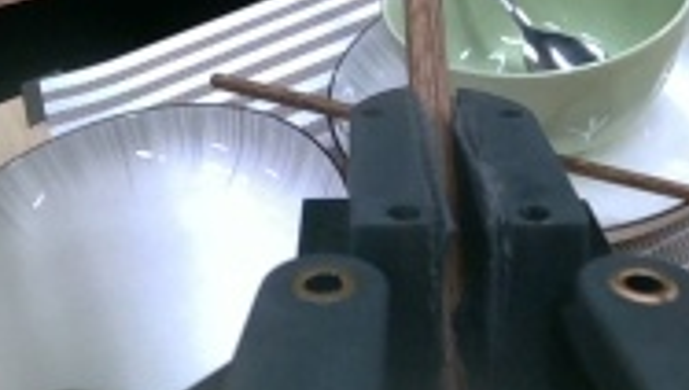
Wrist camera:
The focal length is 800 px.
Question: The point at [499, 171] is less than 20 cm from camera, true? (yes/no)
Answer: yes

Question: The point at [119, 193] and the point at [138, 377]: which one is nearer to the camera?
Answer: the point at [138, 377]

Question: How far is the point at [289, 237] to the point at [425, 314]? Round it.
Answer: 24 cm

Question: What's the distance to the point at [602, 336] from the camera position? Round it.
Answer: 7 cm

Question: How far is the point at [289, 237] from where the picture was taken? Round it.
Answer: 31 cm

Question: I'd like the distance from the camera to the point at [617, 307]. Round it.
Answer: 7 cm

Question: What's the distance between the point at [499, 171] and the point at [617, 307]? Round it.
Answer: 2 cm

Question: Please give distance of the point at [138, 377] from the point at [602, 336]. Round it.
Answer: 25 cm

